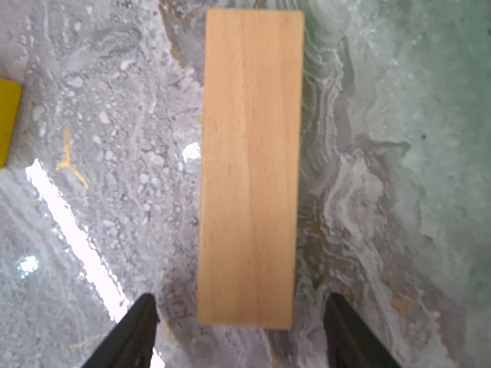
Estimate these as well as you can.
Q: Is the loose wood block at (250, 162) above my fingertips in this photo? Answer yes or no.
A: Yes.
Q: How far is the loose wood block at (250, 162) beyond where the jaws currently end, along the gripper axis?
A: Approximately 0.5 inches.
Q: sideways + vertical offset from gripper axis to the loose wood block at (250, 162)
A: Right: 0.1 inches / up: 1.8 inches.
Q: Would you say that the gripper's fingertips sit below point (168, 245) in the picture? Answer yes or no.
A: Yes.
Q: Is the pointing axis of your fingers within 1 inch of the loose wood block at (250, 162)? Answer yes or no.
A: No.
